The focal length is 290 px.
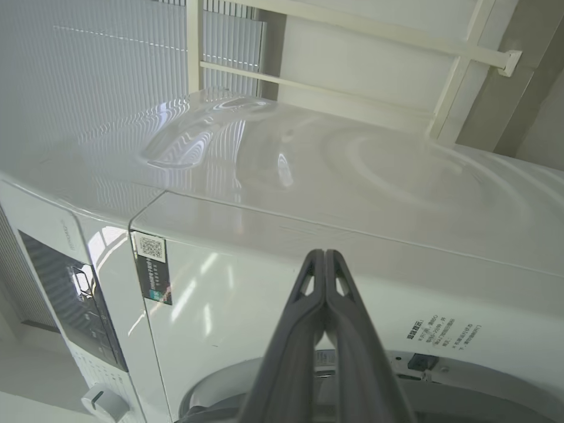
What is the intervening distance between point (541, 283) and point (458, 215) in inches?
3.63

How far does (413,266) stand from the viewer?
199 millimetres

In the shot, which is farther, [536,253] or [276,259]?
[536,253]

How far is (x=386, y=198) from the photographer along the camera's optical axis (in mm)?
284

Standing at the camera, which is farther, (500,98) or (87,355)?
(500,98)

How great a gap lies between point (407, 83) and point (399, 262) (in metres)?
0.780

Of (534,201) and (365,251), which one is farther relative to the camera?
(534,201)

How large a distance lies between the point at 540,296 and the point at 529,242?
0.084 meters

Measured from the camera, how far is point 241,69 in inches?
32.73

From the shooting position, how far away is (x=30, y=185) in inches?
9.37

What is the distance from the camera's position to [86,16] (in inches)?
31.78

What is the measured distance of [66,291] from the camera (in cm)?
27.1

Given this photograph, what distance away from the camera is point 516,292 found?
0.187 meters

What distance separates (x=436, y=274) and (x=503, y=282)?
0.054 m

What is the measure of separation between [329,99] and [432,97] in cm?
30.4

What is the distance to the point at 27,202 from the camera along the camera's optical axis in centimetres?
23.6

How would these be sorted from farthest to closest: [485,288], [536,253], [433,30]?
[433,30], [536,253], [485,288]

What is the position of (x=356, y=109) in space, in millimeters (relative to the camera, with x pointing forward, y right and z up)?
(858, 225, 308)

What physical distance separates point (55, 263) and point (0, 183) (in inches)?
2.90

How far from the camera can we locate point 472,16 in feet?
2.297

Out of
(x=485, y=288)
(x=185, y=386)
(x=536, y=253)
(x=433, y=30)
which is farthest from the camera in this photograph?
(x=433, y=30)

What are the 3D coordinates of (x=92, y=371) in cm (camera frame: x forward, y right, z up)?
(35.3, -21.7, -18.3)

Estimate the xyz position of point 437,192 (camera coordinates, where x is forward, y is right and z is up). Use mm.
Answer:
(311, 175, 21)
